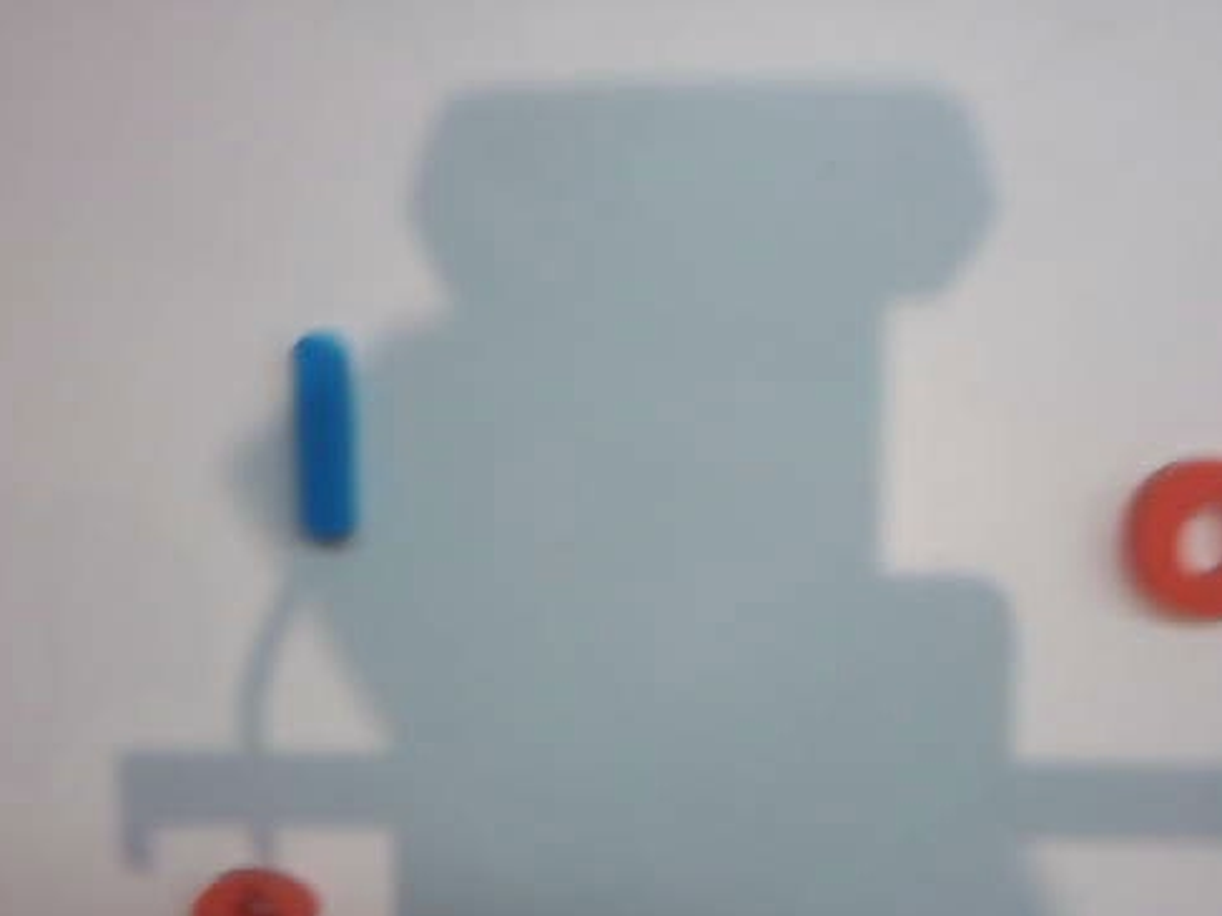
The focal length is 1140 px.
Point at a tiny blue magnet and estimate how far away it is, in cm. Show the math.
Location: (324, 395)
Edges: (322, 332), (330, 540)
Size in pixels = √((330 - 322)² + (540 - 332)²) = 208 px
True size ≈ 3.1 cm
Distance from the camera = focal length · true size / size in pixels = 1140 · 3.1 / 208 = 17.0 cm
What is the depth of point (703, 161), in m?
0.170
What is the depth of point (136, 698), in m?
0.184
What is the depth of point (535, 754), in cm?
18.2
